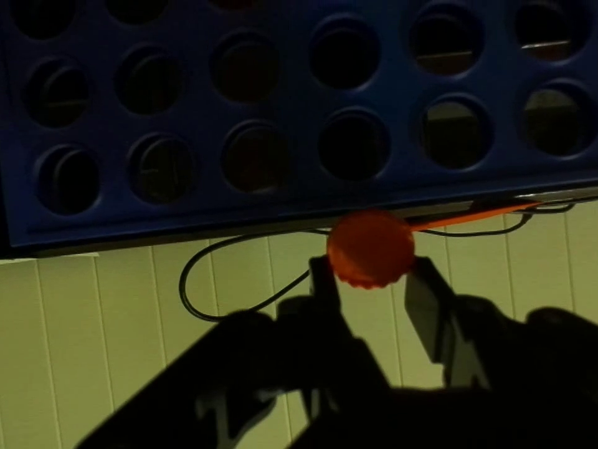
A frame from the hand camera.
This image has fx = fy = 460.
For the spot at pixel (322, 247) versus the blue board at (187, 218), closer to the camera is the blue board at (187, 218).
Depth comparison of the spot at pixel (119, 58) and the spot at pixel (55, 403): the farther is the spot at pixel (55, 403).
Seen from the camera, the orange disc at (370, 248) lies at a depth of 16 cm.
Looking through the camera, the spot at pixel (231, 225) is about 17 cm away.
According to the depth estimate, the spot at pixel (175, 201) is 16 cm from the camera.
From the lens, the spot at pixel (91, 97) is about 16 cm away.
